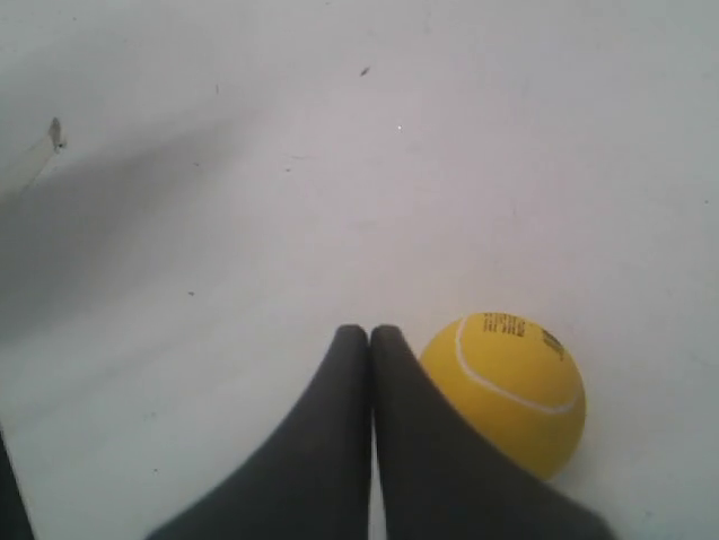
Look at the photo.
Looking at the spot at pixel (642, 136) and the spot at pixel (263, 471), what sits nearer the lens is the spot at pixel (263, 471).
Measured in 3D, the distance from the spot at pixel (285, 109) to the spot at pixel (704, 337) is 21.4 centimeters.
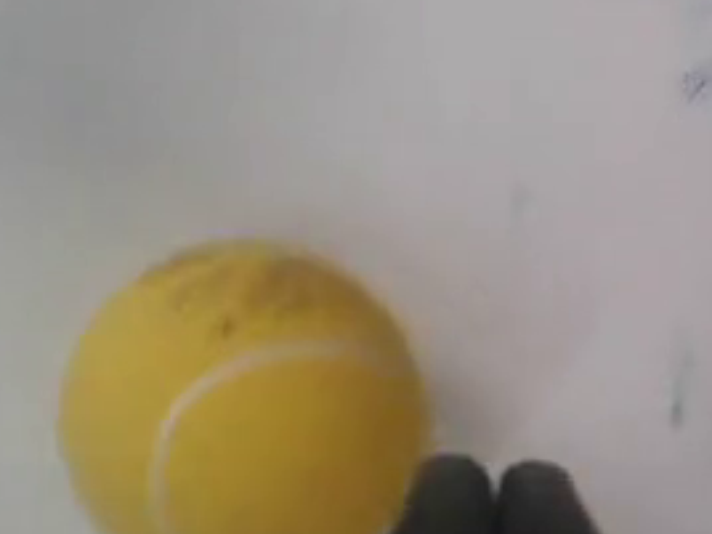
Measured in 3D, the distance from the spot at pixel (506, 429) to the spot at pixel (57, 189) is 9.8 centimeters.
